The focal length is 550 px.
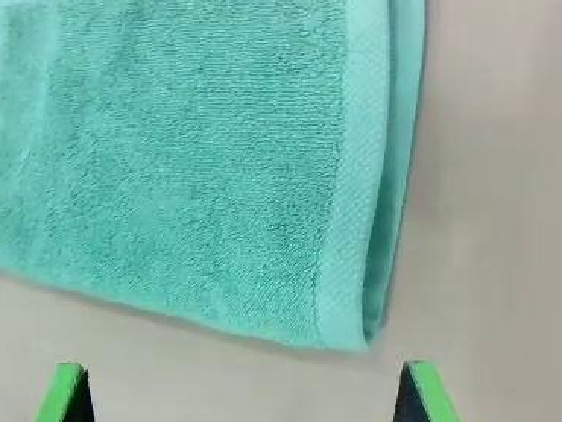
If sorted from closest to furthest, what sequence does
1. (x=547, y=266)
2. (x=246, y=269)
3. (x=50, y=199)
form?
1. (x=547, y=266)
2. (x=246, y=269)
3. (x=50, y=199)

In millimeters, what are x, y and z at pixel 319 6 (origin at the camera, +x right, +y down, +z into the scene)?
(17, -82, 209)

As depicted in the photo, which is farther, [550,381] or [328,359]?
[328,359]

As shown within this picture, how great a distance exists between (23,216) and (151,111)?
0.097 metres

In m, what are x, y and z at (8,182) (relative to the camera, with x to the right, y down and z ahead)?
(-0.150, -0.016, 0.276)

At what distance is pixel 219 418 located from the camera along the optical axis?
253 millimetres

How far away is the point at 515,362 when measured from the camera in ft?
0.663

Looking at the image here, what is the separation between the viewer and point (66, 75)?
0.256m

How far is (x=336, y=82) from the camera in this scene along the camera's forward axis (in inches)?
8.23

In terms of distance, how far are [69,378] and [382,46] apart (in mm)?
158

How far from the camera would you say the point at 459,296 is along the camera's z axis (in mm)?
208

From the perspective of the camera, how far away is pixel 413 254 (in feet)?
0.698

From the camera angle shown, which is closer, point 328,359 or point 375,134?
point 375,134

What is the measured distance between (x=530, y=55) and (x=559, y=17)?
0.78 inches

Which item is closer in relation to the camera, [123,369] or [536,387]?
[536,387]

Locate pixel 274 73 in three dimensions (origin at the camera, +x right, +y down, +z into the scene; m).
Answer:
(-0.002, -0.057, 0.221)

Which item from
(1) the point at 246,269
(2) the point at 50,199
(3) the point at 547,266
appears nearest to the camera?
(3) the point at 547,266

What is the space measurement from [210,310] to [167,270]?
1.09 inches

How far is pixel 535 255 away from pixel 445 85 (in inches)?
2.89

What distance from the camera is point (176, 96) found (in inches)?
9.32

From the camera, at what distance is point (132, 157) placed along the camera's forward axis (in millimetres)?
247

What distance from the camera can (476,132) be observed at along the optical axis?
19.9 centimetres

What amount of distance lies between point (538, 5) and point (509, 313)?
0.392 ft
